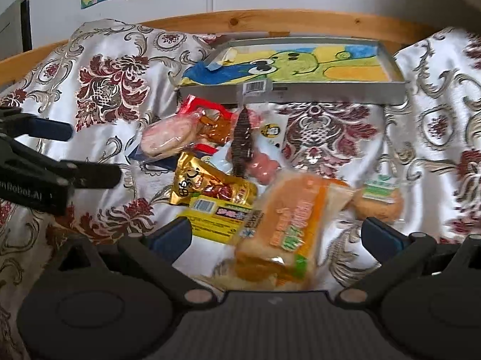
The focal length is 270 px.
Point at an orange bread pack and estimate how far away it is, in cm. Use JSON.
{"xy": [278, 238], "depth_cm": 15.5}
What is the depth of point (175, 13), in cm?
64.0
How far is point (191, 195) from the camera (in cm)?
27.7
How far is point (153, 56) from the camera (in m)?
0.45
